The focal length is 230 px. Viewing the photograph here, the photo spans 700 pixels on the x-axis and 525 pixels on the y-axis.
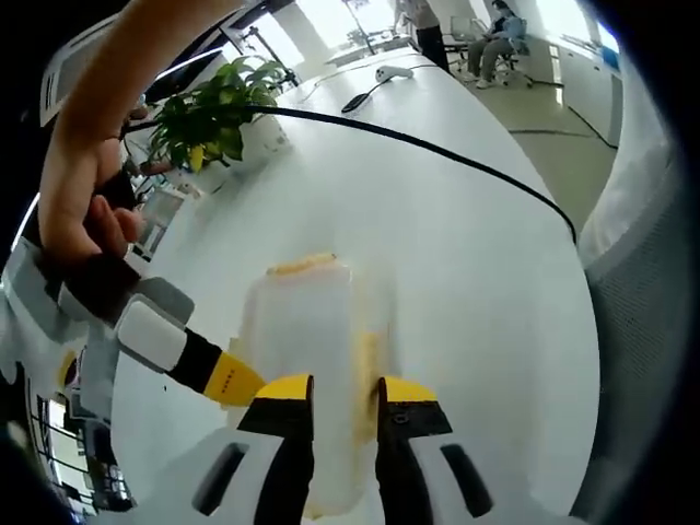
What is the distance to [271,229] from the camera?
357 millimetres

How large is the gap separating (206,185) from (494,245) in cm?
78.8

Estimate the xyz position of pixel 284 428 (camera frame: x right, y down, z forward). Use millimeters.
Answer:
(-21, 53, 63)

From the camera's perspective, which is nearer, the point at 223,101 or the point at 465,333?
the point at 465,333

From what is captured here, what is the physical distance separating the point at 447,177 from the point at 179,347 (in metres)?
0.30

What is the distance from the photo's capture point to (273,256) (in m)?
0.32

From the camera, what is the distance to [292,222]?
34.0 centimetres

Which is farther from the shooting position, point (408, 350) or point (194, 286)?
point (194, 286)

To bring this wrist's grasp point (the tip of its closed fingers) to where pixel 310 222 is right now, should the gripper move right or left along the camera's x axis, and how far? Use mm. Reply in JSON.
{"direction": "left", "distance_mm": 49}

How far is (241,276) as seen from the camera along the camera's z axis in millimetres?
333

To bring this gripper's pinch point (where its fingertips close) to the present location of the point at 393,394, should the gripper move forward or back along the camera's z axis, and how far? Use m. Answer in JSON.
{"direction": "back", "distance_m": 0.035}

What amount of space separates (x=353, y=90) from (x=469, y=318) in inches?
32.36

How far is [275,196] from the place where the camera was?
0.41 metres

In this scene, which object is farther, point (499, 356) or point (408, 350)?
point (408, 350)

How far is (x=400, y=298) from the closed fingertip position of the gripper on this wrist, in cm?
10.1

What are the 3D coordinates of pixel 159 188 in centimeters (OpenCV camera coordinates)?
(-202.7, -88.4, 177.0)

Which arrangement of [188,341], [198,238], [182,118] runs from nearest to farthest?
[188,341], [182,118], [198,238]

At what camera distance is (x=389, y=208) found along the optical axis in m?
0.27

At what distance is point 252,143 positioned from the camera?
1.589ft

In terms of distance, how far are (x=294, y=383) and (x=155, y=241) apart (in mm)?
2837

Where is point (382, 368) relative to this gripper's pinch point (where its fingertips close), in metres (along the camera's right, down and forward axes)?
(0.032, 0.031, 0.057)

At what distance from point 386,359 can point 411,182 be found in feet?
0.71

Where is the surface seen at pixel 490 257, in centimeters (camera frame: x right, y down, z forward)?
(13.2, -1.2, 18.4)

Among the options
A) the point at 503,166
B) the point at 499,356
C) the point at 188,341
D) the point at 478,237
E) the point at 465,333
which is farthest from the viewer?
the point at 503,166

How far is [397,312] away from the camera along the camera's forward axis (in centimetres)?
20.1

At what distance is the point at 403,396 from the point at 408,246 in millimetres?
167

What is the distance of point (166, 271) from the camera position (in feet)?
1.80
